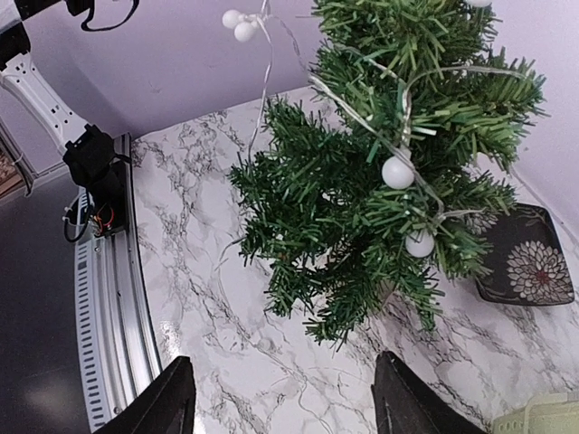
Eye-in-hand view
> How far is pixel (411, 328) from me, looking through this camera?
35.7 cm
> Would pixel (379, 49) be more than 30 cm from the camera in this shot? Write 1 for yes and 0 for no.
0
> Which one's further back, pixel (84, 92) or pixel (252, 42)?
pixel (252, 42)
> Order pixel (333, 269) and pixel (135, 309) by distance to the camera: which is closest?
pixel (333, 269)
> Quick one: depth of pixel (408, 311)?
37.2 cm
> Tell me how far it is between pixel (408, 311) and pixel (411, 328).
2.4 cm
